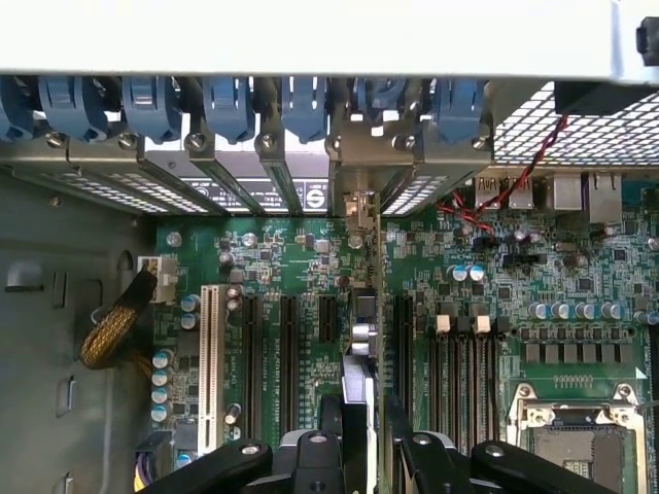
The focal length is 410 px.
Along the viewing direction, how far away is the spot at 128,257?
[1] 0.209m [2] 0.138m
1

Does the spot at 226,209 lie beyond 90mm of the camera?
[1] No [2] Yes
2

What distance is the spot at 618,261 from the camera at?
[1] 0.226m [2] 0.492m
1

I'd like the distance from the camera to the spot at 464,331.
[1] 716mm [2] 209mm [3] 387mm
2

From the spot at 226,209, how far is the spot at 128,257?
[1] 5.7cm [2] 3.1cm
1

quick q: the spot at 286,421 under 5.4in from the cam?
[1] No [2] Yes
1

